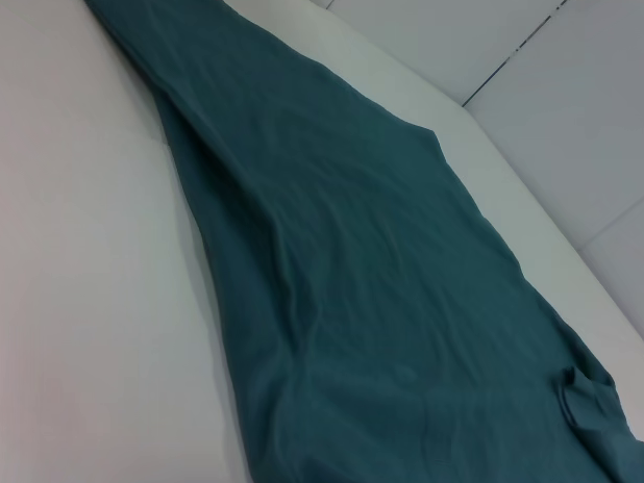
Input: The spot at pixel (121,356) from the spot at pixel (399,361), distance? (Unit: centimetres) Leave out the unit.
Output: 18.7
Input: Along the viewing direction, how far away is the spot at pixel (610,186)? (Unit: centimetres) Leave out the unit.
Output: 103.6
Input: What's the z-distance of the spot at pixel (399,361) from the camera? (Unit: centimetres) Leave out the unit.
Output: 38.6
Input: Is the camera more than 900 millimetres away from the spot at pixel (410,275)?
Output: No
